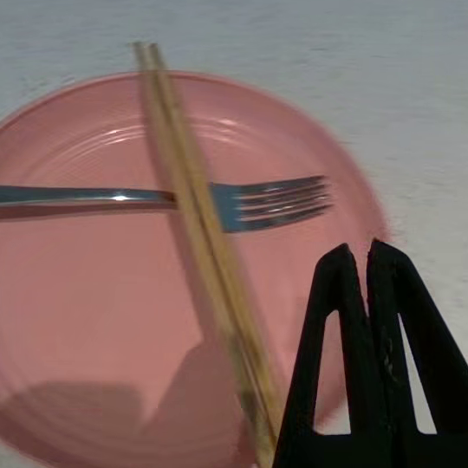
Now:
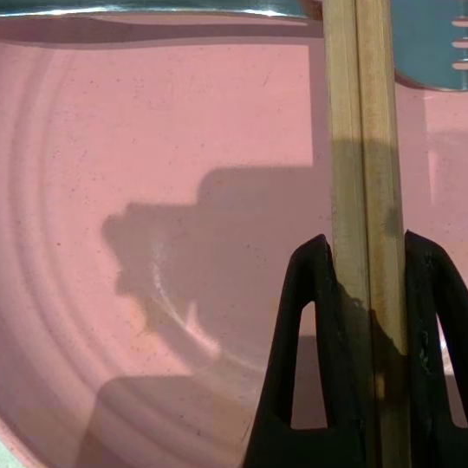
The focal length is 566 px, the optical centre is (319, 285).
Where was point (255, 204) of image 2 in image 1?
[136, 301]
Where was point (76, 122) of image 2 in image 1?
[16, 264]
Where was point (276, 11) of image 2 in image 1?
[139, 196]
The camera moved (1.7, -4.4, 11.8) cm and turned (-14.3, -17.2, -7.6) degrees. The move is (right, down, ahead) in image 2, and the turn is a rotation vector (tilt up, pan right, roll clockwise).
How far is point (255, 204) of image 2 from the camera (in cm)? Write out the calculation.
Match in image 1: (136, 301)
Lens distortion: small
With the camera's turn undone = (136, 301) rotated by (14.3, 17.2, 7.6) degrees = (319, 147)
Disparity in x = 319 − 255 = 64 px
Pixels from centre = 319 − 319 = 0 px
Depth = (focal length × move right − pixels from centre × move ahead) / disparity = (566 × 1.7 − 0 × 11.8) / 64 = (962.2 − 0) / 64 = 962.2 / 64 = 15.0 cm
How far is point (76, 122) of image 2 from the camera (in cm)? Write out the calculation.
Match in image 1: (16, 264)
Lens distortion: small
With the camera's turn undone = (16, 264) rotated by (14.3, 17.2, 7.6) degrees = (215, 100)
Disparity in x = 215 − 76 = 139 px
Pixels from centre = 215 − 319 = -104 px
Depth = (focal length × move right − pixels from centre × move ahead) / disparity = (566 × 1.7 − (-104) × 11.8) / 139 = (962.2 − (-1227.2)) / 139 = 2189.4 / 139 = 15.8 cm
